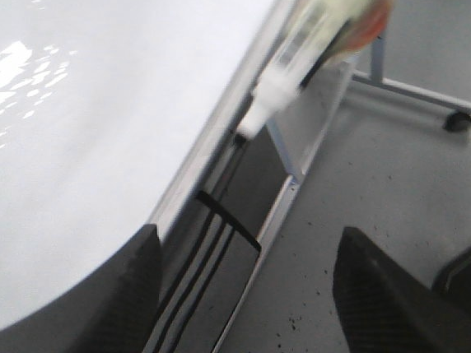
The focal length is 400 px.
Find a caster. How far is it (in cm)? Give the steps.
Position in the image: (459, 120)
Endpoints: (458, 112), (458, 132)
Size in pixels = 132 - 112 = 20 px
Physical size ≈ 5.7 cm
Depth = focal length * physical size / size in pixels = 400 * 5.7 / 20 = 114.0 cm
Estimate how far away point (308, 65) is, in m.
0.122
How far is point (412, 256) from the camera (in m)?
1.033
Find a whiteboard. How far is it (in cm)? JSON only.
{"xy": [85, 122], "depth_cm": 28.6}
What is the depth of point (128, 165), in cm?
30.5
